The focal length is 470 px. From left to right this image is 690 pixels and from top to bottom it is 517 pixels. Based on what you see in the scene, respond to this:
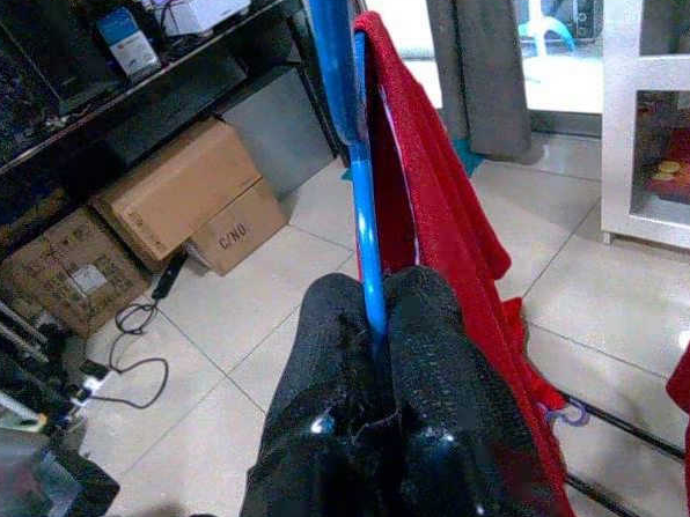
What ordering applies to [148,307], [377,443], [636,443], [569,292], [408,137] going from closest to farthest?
[377,443] → [408,137] → [636,443] → [569,292] → [148,307]

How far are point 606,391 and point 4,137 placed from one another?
5.023ft

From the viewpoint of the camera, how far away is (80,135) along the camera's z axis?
1.22 metres

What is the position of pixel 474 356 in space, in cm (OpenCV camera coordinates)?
(1.9, 1.5, 6.9)

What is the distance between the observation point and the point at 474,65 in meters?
1.26

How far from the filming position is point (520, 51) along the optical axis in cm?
121.3

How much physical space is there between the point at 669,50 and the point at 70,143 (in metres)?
1.35

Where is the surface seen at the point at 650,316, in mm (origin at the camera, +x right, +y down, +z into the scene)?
(641, 122, 974)

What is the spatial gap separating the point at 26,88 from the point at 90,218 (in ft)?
1.62

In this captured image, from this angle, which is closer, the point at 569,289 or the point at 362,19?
the point at 362,19

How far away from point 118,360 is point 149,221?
1.611 feet

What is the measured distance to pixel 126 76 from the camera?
4.453 feet

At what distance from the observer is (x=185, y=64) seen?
1.31 m

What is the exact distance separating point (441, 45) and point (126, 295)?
4.505ft

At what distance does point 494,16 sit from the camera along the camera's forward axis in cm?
113.8

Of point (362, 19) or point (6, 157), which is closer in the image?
point (362, 19)

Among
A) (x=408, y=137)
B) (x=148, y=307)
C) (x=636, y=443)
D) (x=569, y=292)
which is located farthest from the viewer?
(x=148, y=307)

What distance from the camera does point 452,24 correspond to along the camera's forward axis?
4.016 ft

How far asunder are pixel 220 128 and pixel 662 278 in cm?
126.1

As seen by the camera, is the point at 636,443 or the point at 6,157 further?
the point at 6,157

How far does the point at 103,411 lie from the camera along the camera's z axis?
1.41 metres

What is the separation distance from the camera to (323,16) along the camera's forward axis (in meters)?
0.06

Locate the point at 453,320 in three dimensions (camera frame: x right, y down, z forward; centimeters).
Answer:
(1.8, 1.0, 7.8)
